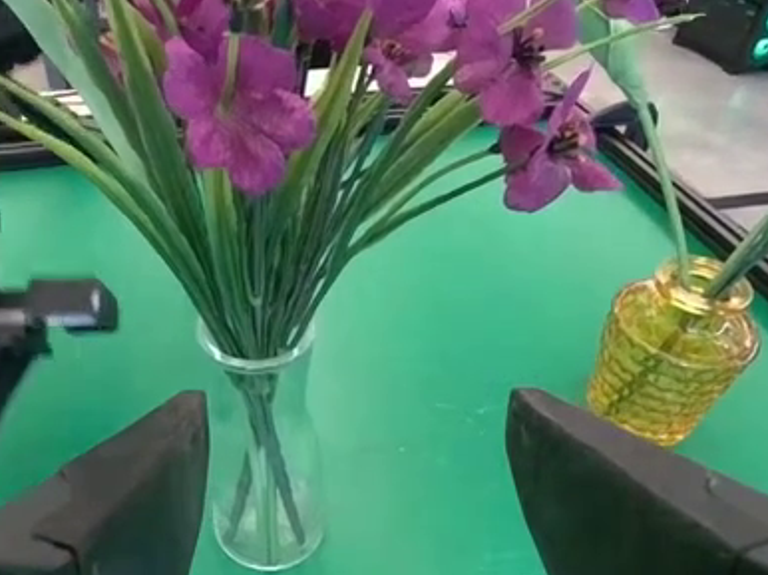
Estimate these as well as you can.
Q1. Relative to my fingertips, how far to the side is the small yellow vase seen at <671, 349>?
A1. Right by 7.3 in

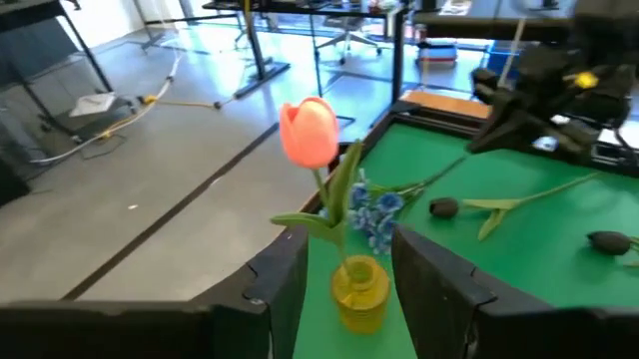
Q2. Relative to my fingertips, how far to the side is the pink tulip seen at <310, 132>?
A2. Left by 0.7 in

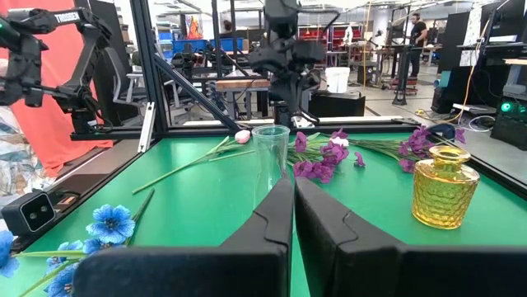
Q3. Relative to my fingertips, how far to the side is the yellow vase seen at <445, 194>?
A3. Right by 8.6 in

